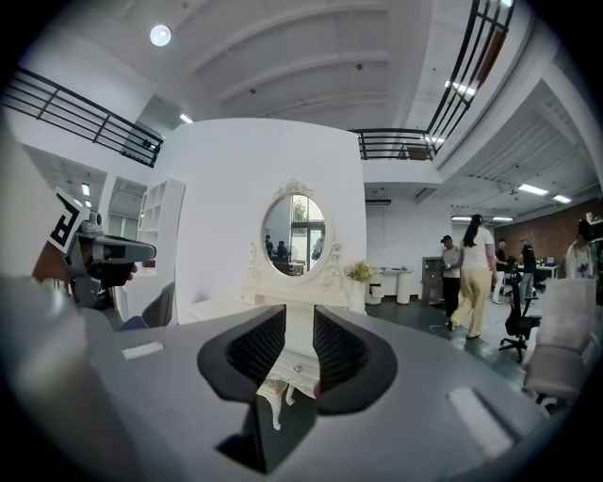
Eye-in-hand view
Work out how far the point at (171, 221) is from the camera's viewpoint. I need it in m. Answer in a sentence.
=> The range from the camera to the point at (171, 221) is 1.42 m.
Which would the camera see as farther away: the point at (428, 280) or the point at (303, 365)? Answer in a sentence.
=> Of the point at (428, 280) and the point at (303, 365), the more remote from the camera is the point at (428, 280).
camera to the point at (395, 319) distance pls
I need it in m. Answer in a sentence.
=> The range from the camera to the point at (395, 319) is 2.20 m.
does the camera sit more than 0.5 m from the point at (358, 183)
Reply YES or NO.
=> YES
